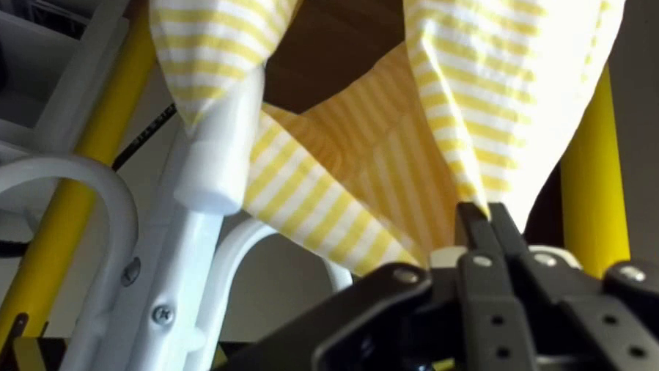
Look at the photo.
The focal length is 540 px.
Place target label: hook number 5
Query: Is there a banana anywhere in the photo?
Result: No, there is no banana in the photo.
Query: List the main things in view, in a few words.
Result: Striped fabric, white curved frame, yellow poles, black gripper
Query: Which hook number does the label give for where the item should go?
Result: The label gives hook number 5.
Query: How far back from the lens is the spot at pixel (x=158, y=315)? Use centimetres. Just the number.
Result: 27.9
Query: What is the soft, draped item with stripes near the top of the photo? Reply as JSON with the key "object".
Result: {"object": "cloth"}
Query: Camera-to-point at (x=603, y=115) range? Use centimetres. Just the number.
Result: 58.0
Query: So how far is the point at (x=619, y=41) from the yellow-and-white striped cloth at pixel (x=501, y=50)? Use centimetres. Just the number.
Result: 118.3
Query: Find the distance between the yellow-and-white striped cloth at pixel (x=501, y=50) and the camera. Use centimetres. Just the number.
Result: 17.2
